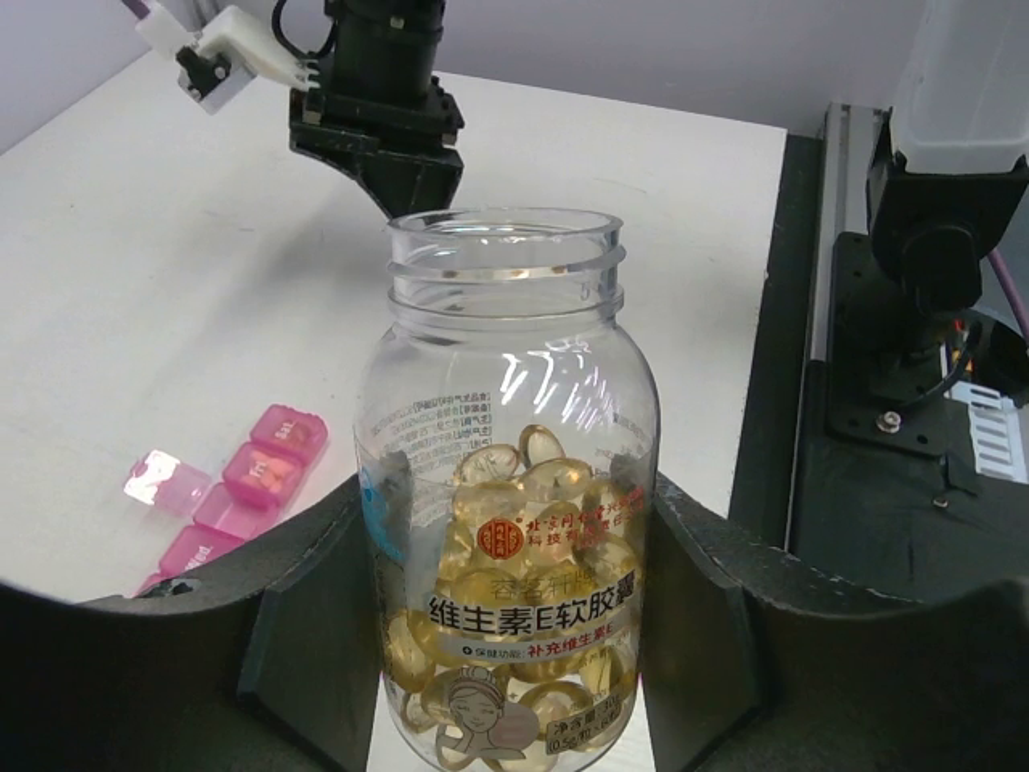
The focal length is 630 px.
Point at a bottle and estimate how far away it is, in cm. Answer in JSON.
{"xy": [505, 427], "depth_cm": 9.2}
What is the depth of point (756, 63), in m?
0.615
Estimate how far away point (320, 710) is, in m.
0.086
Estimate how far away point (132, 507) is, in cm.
36.8
